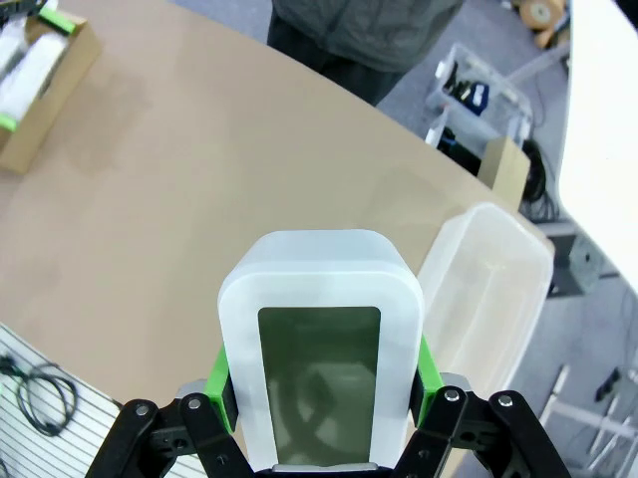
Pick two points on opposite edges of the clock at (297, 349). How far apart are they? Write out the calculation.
Actual span ≈ 6.0 cm
Endpoints: (225, 351), (418, 347)
Span in the image = √((418 - 225)² + (351 - 347)²) = 193 px
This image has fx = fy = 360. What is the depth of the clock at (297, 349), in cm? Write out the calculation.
Depth = focal length · actual span / span in the image = 360 · 6.0 / 193 = 11.2 cm
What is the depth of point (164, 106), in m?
0.480
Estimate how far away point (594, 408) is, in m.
2.035
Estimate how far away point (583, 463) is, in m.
2.017
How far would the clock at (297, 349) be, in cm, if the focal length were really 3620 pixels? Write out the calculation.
Depth = focal length · actual span / span in the image = 3620 · 6.0 / 193 = 112.5 cm
